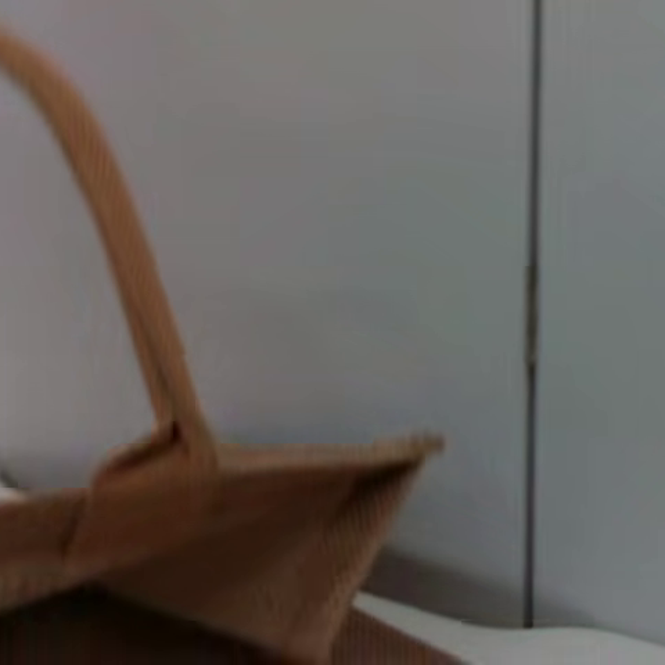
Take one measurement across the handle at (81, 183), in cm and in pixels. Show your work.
Real span ≈ 25.5 cm
Endpoints: (5, 32), (213, 442)
Span in the image = √((213 − 5)² + (442 − 32)²) = 460 px
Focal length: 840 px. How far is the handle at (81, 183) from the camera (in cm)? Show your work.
Depth = focal length × real span / span in the image = 840 × 25.5 / 460 = 46.6 cm
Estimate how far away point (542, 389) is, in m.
0.368
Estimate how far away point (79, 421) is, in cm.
50.3
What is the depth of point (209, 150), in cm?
41.9
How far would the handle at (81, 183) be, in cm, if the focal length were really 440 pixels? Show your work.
Depth = focal length × real span / span in the image = 440 × 25.5 / 460 = 24.4 cm
